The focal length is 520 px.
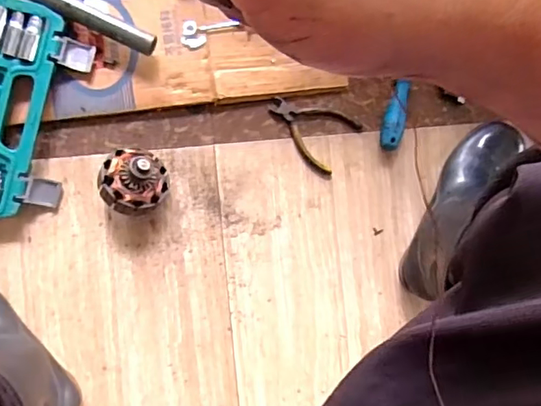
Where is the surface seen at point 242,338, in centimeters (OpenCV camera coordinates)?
(-3.5, 17.1, 65.8)

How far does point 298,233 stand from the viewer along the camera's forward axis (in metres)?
0.67

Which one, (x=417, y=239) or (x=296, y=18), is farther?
(x=417, y=239)

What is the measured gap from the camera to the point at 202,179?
0.66 metres

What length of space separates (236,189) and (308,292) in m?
0.16

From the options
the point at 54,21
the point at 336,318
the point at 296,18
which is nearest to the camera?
the point at 296,18

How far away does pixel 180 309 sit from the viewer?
651mm

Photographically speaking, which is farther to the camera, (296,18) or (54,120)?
(54,120)

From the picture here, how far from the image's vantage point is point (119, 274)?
25.40 inches

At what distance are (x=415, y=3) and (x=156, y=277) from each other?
57.4cm

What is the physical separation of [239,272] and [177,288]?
8.0cm

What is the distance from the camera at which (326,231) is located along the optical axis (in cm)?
67.4

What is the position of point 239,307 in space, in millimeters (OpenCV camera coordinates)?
(-40, 132, 660)

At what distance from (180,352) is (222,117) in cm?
30.0

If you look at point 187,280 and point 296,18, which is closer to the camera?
point 296,18

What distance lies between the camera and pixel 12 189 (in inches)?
23.86

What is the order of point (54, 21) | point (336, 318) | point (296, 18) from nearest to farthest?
point (296, 18) < point (54, 21) < point (336, 318)

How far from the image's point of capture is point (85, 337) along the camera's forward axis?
2.095ft

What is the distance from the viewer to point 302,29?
129 millimetres

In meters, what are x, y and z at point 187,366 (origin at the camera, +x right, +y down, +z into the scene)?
(-0.103, 0.205, 0.651)

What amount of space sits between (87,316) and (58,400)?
10.9cm

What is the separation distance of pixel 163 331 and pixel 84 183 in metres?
0.21

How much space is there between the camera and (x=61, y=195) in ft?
2.10
